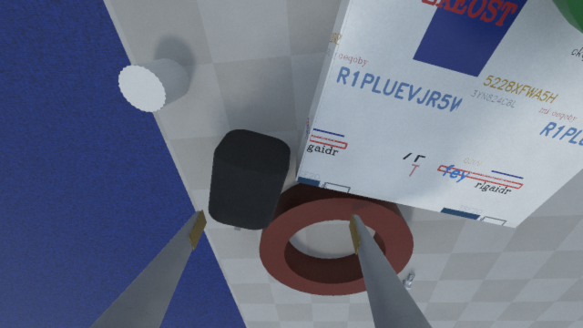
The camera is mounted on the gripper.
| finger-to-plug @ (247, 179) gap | 3.8 centimeters. |
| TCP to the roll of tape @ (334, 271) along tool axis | 1.8 centimeters. |
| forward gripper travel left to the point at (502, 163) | 0.8 centimeters. |
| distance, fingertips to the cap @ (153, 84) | 9.4 centimeters. |
